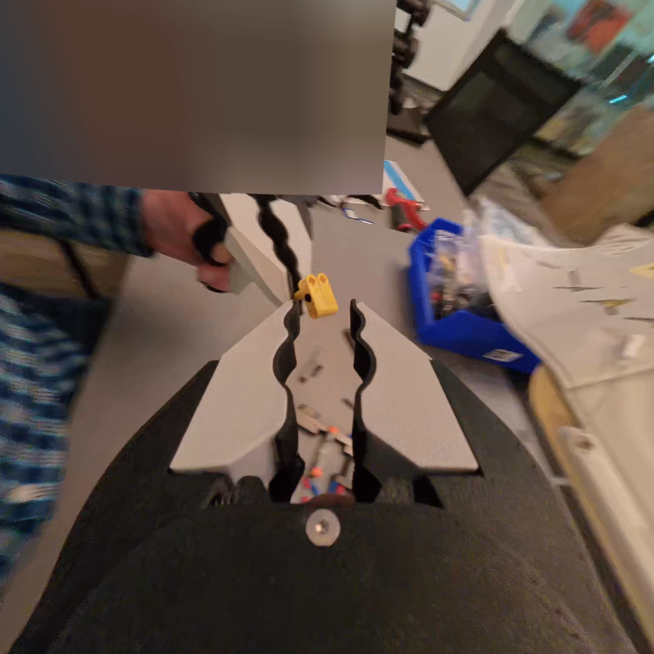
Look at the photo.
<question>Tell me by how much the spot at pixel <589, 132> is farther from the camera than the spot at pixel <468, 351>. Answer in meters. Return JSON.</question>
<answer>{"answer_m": 3.86}</answer>
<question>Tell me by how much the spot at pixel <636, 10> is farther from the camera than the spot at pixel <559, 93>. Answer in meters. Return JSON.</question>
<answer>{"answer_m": 2.58}</answer>
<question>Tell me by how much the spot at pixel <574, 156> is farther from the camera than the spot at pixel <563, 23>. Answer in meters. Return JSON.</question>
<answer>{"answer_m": 0.99}</answer>
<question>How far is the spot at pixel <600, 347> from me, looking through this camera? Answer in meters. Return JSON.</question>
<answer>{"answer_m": 0.23}</answer>
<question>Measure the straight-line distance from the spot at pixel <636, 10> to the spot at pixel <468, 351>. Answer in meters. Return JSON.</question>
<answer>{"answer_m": 5.83}</answer>
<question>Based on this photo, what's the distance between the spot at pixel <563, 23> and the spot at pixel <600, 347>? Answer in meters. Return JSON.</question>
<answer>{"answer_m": 5.68}</answer>
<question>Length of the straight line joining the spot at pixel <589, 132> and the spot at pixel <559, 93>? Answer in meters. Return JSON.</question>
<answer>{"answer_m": 5.30}</answer>
